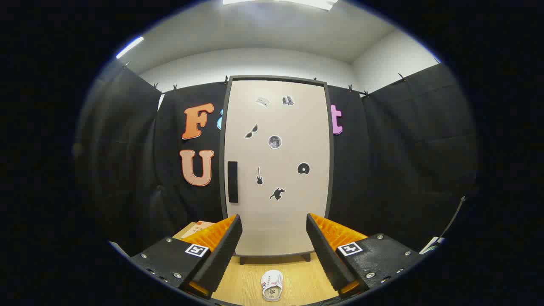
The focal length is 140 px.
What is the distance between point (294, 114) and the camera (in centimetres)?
44.3

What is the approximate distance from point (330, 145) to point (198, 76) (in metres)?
1.439

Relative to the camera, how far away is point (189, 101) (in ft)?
3.177

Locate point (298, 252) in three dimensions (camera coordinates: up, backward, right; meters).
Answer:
(-0.447, -0.447, 0.094)

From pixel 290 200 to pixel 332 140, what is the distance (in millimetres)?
276

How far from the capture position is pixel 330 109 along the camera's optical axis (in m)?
0.457

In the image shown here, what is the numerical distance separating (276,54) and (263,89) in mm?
1277

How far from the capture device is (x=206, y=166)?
0.950m

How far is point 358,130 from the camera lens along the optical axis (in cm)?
109.3

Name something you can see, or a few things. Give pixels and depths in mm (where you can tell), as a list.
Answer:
- cardboard box (196, 230)
- wooden table (297, 281)
- shoe cabinet (276, 165): 437 mm

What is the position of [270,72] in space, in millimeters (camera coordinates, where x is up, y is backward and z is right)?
(961, -1117, -45)

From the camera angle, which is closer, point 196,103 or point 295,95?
point 295,95

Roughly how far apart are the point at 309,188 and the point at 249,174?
8.00 inches

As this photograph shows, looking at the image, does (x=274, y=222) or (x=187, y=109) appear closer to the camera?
(x=274, y=222)

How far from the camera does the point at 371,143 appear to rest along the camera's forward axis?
104.5 centimetres

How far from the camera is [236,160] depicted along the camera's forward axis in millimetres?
429

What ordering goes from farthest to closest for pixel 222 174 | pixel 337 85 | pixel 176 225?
pixel 337 85
pixel 176 225
pixel 222 174

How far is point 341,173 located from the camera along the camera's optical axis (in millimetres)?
1095
